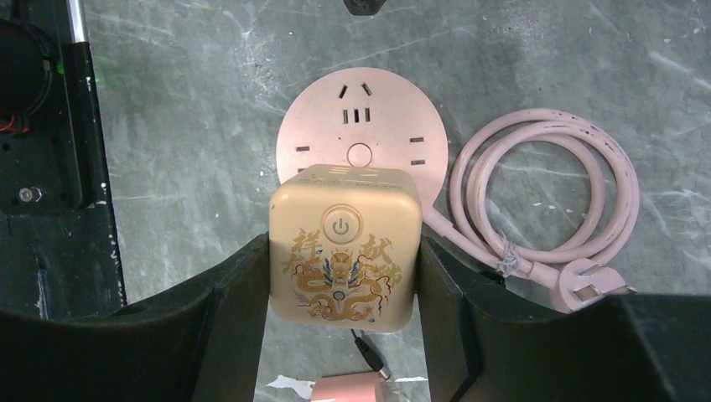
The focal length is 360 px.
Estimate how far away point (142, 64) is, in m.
0.26
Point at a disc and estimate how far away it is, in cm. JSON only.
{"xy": [361, 119], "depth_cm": 20.8}
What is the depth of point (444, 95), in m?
0.23
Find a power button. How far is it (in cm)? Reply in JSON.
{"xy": [341, 219], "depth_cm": 13.0}
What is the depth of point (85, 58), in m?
0.26
